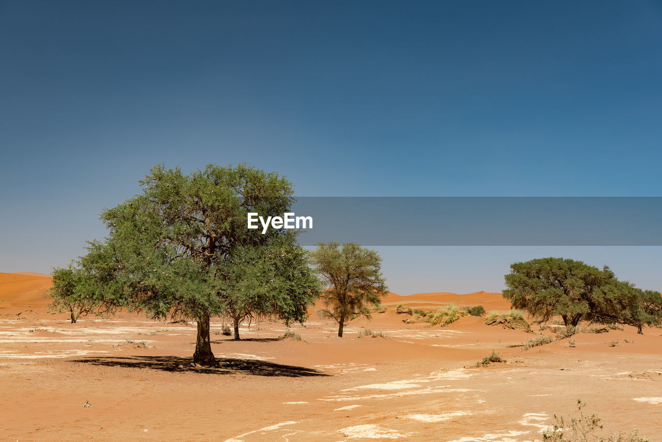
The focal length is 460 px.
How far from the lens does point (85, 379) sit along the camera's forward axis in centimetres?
1677

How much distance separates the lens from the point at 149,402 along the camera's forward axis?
13812mm

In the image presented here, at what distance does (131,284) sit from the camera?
18875 mm

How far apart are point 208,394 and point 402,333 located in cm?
4082

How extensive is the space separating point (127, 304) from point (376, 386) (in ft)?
34.5

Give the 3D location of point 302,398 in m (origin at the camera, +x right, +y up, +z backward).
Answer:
(-0.92, -5.80, -14.97)

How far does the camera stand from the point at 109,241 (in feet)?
64.5

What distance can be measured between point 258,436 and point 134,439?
2.52 m

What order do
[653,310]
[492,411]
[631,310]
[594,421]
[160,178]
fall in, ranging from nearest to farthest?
[594,421], [492,411], [160,178], [631,310], [653,310]

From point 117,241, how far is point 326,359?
1575cm

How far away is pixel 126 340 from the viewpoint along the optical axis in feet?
109

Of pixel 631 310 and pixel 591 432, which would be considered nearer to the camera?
pixel 591 432

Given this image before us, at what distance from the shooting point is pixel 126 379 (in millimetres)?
17531

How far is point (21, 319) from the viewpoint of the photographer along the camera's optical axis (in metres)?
54.5

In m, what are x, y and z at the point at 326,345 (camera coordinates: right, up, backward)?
(-0.33, -9.31, -34.31)

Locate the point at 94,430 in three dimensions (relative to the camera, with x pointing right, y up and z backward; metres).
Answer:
(-5.20, -4.62, -10.10)

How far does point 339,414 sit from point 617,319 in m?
38.3

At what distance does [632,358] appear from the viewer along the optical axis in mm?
22297

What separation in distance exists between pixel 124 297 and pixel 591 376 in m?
18.4

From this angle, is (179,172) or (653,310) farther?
(653,310)

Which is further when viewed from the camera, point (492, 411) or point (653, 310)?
point (653, 310)

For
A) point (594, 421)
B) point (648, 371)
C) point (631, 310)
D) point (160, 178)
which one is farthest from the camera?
point (631, 310)

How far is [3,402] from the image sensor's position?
12406 millimetres
